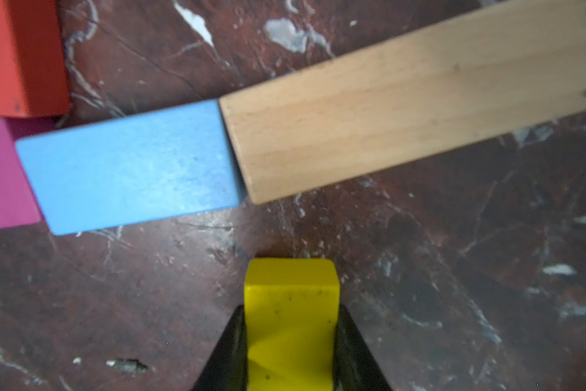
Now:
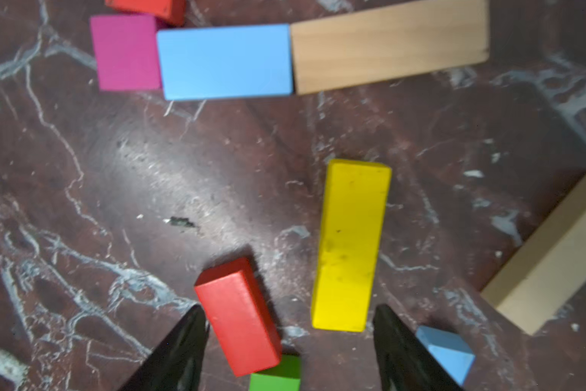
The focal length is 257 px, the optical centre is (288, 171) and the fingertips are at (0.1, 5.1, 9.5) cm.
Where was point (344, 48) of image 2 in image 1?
[319, 125]
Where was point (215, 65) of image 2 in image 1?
[113, 180]
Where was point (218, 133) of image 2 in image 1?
[154, 252]
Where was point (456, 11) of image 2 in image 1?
[525, 28]
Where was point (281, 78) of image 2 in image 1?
[221, 184]
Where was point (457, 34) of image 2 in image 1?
[530, 71]
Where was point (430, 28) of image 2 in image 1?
[475, 68]
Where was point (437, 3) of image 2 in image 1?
[485, 21]
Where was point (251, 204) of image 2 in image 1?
[218, 337]
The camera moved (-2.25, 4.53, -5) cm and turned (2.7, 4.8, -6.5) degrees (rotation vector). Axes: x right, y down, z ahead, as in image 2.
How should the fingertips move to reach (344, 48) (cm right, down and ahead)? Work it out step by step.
Match in image 1: (319, 125)
Lens distortion: small
Without the rotation = (319, 125) rotated by (-2.7, -4.8, 6.5) degrees = (301, 140)
Disparity in y = 140 - 48 = 92 px
Pixels from centre = 140 - 171 = -31 px
Depth = (focal length * move down - pixels from centre * move ahead) / disparity = (257 * 4.53 - (-31) * (-5)) / 92 = (1164.21 - 155) / 92 = 1009.21 / 92 = 11.0 cm
Right of the camera ~ 2.4 cm
Down from the camera ~ -4.8 cm
From the fingertips = (right, down, depth) - fingertips = (2.4, -4.8, 11.0) - (0.1, 5.1, 9.5) = (2.3, -9.9, 1.5) cm
Would the fingertips close on that exact spot? no
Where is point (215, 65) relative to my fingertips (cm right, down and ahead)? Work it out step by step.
Match in image 1: (113, 180)
Lens distortion: small
Without the rotation = (113, 180) rotated by (-2.7, -4.8, 6.5) degrees = (79, 171)
Disparity in x = 79 - 215 = -136 px
Pixels from centre = 79 - 288 = -209 px
Depth = (focal length * move right - pixels from centre * move ahead) / disparity = (257 * (-2.25) - (-209) * (-5)) / (-136) = (-578.25 - 1045) / (-136) = -1623.25 / (-136) = 11.9 cm
Right of the camera ~ -3.4 cm
Down from the camera ~ -4.6 cm
From the fingertips = (right, down, depth) - fingertips = (-3.4, -4.6, 11.9) - (0.1, 5.1, 9.5) = (-3.5, -9.7, 2.4) cm
Would the fingertips close on that exact spot? no
